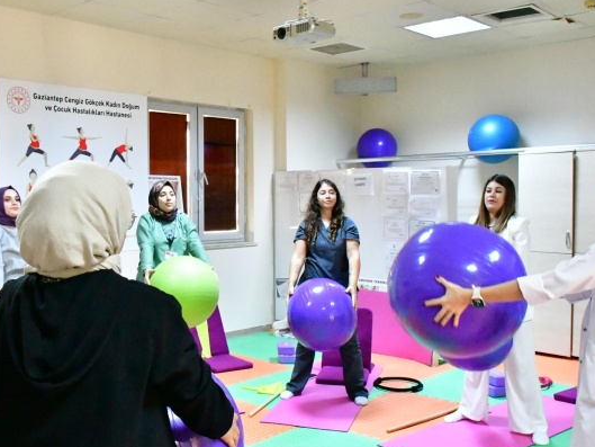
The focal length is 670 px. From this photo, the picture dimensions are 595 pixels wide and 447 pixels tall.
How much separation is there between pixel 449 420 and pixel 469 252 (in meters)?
2.22

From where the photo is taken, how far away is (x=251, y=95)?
7232 mm

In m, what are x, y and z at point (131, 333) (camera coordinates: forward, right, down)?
(1.36, -0.34, 0.23)

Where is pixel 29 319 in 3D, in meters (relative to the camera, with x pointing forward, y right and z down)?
(1.38, -0.57, 0.20)

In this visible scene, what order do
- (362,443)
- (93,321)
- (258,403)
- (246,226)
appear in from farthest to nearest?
(246,226) → (258,403) → (362,443) → (93,321)

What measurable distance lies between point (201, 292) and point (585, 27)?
4.59 m

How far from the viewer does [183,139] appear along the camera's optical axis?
6779mm

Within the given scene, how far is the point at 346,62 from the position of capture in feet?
25.2

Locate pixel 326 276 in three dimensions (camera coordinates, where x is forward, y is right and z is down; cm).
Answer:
(469, 20, 37)

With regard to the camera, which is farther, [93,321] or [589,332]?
[589,332]

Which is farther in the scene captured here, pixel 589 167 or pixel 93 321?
pixel 589 167

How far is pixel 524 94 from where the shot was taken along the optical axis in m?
7.14

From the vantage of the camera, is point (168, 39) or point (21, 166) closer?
point (21, 166)

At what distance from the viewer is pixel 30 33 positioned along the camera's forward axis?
5362 millimetres

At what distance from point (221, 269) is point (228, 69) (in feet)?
6.87

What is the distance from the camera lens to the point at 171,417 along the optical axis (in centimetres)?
175

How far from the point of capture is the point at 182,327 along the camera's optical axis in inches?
57.4

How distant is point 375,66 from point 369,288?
2835 millimetres

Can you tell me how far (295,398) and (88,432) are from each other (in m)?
3.59

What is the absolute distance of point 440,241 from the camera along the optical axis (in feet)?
8.26

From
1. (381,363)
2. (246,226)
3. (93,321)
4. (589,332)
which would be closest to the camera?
(93,321)

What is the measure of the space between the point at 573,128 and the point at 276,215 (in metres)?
3.12

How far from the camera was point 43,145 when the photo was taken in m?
5.42
